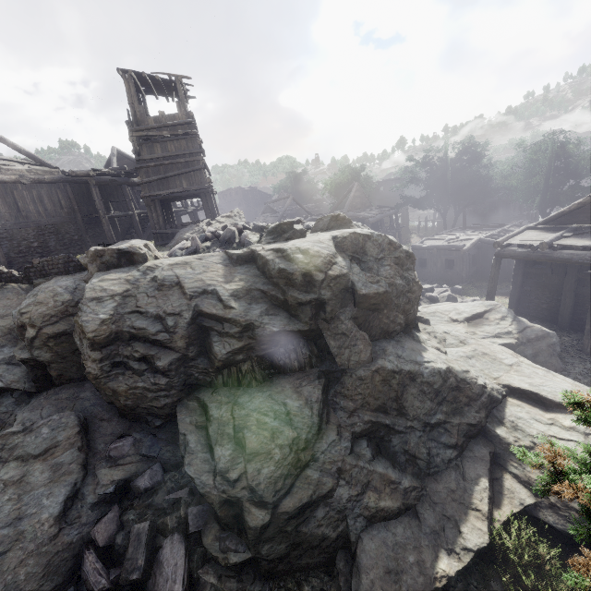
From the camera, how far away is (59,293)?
380 inches

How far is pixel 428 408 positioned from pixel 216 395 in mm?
5675

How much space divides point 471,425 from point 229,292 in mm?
7372

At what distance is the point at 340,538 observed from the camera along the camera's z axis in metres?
6.39

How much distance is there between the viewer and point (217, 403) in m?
7.54

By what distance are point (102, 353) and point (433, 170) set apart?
41045mm

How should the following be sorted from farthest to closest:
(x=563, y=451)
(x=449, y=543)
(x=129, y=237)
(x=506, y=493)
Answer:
(x=129, y=237)
(x=506, y=493)
(x=449, y=543)
(x=563, y=451)

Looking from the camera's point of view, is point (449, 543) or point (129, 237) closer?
point (449, 543)

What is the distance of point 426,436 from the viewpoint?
25.6 ft

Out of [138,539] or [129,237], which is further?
[129,237]

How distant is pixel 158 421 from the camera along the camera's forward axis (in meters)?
8.21

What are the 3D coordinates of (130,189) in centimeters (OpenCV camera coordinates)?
(-1332, -854, 2388)

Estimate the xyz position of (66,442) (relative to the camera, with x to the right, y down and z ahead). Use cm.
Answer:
(-603, 389, 780)

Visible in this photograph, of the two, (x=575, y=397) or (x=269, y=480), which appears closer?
(x=575, y=397)

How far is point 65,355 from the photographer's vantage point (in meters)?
9.38

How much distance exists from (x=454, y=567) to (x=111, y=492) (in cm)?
784

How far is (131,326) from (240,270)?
3343 mm

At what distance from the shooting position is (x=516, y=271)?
55.6ft

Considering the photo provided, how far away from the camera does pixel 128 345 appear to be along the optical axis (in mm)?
8094

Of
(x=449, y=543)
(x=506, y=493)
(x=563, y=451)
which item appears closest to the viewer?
(x=563, y=451)

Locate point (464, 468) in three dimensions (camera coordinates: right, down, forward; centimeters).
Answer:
(415, 426, 727)

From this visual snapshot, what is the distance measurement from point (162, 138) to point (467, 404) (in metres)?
18.4

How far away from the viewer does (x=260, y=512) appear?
5.96 meters
